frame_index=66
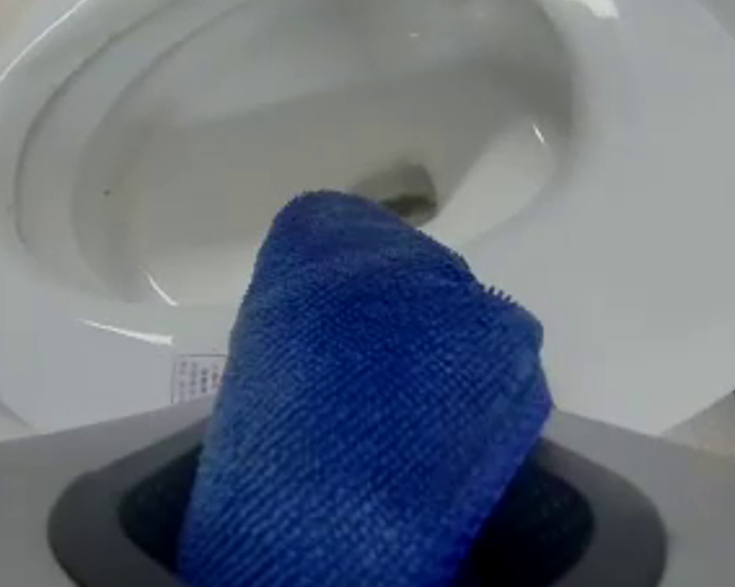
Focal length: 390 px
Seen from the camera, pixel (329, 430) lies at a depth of 60 mm.
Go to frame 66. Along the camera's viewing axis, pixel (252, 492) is 59 mm out.
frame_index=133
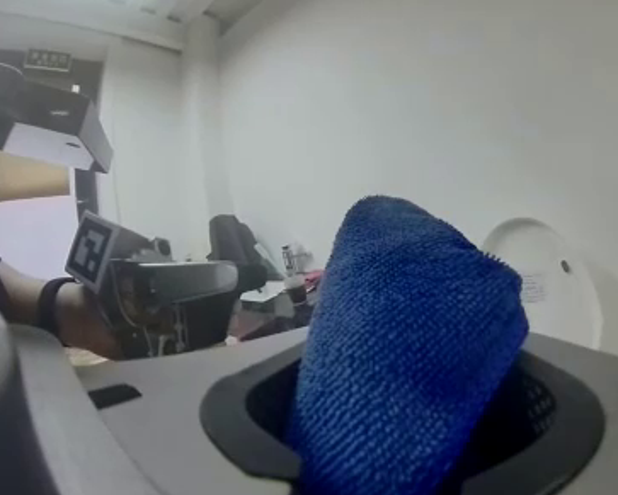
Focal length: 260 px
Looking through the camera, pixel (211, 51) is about 1812 mm away.
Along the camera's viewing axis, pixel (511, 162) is 684 mm out.
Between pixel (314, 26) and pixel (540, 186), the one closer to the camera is pixel (540, 186).
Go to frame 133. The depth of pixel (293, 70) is 1320 mm.
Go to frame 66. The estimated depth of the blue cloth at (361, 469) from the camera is 59 mm.
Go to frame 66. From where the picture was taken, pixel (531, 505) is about 70 mm away.
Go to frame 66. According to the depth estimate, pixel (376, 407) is 60 mm from the camera.
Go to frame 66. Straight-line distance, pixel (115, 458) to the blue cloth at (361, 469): 42 mm.
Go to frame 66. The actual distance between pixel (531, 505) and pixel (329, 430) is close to 42 mm.
